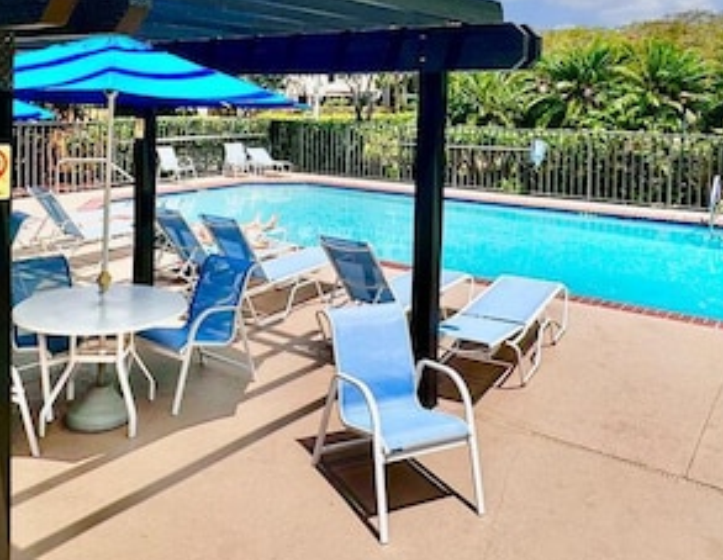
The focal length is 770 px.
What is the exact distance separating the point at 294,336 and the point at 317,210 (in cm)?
1045

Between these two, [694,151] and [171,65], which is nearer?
[171,65]

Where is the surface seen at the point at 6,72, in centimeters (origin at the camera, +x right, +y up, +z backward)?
(-106, 62, -218)

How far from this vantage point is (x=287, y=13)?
4175 mm

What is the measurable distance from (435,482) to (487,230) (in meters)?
10.8

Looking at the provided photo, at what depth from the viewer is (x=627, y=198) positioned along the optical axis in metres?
16.5

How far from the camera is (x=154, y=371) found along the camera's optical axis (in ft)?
18.7

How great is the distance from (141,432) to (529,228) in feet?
37.3

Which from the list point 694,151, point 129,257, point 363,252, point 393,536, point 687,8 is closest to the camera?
point 393,536

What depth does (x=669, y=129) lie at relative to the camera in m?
17.3

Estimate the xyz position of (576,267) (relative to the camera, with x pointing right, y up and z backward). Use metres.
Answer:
(3.25, 0.24, -11.94)

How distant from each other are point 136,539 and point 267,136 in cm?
1935

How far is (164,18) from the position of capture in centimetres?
443

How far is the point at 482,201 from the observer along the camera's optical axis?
1677 cm

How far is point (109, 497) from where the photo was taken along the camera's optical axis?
3837 millimetres

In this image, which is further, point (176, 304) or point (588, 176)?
point (588, 176)

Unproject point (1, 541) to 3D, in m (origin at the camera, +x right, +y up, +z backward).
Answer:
(-1.14, -0.81, -2.46)

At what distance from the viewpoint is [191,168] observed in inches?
777

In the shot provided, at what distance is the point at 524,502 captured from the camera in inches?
156

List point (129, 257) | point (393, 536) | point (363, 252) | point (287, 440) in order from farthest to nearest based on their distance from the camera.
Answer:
point (129, 257) > point (363, 252) > point (287, 440) > point (393, 536)

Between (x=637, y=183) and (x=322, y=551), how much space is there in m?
14.5

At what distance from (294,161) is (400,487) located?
59.9 ft

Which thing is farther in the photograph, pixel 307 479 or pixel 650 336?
pixel 650 336
